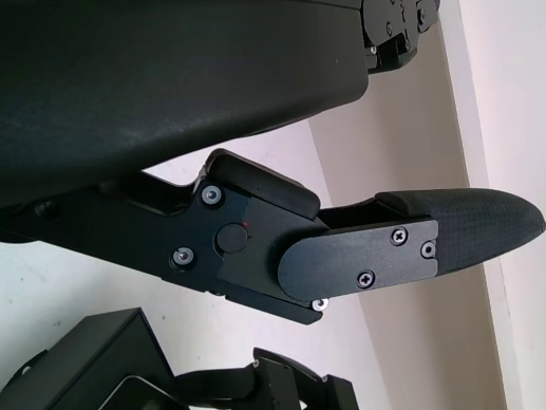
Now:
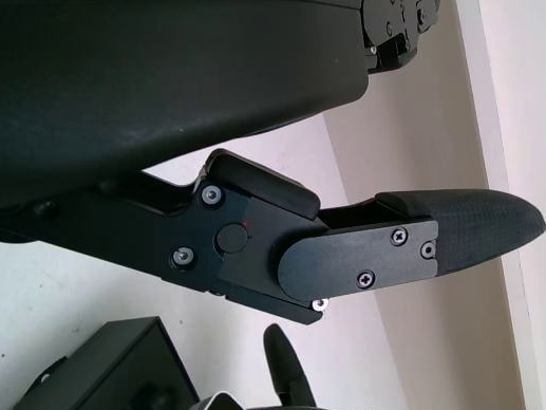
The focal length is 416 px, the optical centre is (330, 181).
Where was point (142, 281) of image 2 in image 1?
[124, 277]
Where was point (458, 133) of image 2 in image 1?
[441, 136]
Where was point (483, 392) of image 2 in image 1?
[465, 392]
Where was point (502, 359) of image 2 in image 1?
[483, 359]
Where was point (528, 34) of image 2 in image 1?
[508, 40]
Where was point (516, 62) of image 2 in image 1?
[497, 67]
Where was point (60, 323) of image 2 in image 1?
[41, 317]
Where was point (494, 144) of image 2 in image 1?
[476, 146]
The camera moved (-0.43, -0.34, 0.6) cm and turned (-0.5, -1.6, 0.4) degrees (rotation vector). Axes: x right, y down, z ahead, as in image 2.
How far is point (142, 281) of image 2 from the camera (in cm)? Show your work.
In image 1: (124, 277)
Lens distortion: small
With the camera's turn undone = (124, 277) rotated by (0.5, 1.6, -0.4) degrees = (139, 273)
Shift in y = 273 - 281 = -8 px, too small to triangulate
Depth by eye ≈ 23.7 cm
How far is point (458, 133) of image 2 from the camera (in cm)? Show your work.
In image 1: (441, 136)
Lens distortion: small
With the camera's turn undone = (441, 136) rotated by (0.5, 1.6, -0.4) degrees = (453, 131)
Shift in x = 453 - 458 = -5 px, too small to triangulate
Depth by eye ≈ 44.0 cm
